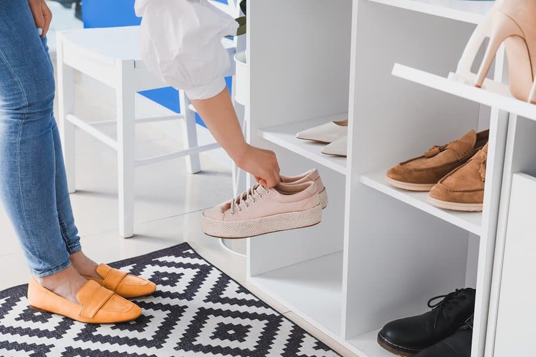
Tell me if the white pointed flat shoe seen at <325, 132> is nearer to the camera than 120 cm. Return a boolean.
False

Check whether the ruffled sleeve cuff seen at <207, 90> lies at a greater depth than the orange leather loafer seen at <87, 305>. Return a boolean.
False

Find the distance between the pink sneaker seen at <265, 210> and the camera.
229 cm.

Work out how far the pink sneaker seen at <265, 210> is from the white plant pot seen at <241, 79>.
56 cm.

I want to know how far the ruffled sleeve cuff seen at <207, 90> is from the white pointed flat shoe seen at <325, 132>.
45 cm.

